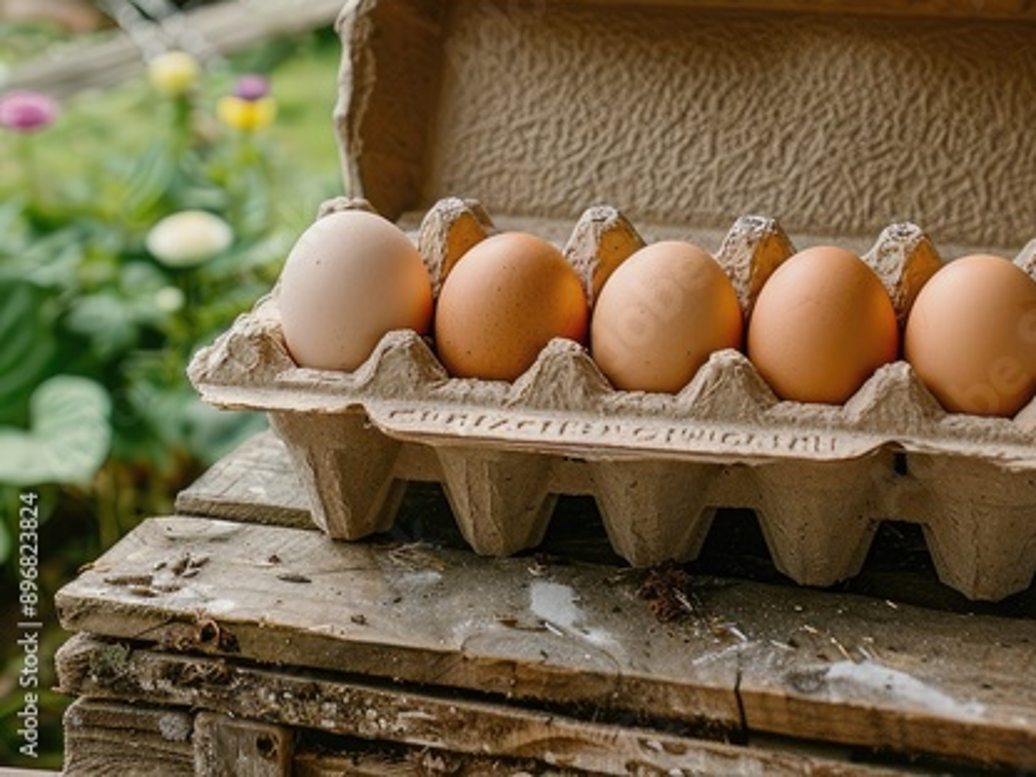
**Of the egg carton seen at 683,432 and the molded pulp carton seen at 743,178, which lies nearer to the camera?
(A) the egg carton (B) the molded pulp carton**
A

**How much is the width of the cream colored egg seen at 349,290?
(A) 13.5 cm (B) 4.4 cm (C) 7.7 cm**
B

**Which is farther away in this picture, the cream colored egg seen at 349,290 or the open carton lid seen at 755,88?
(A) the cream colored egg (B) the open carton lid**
B

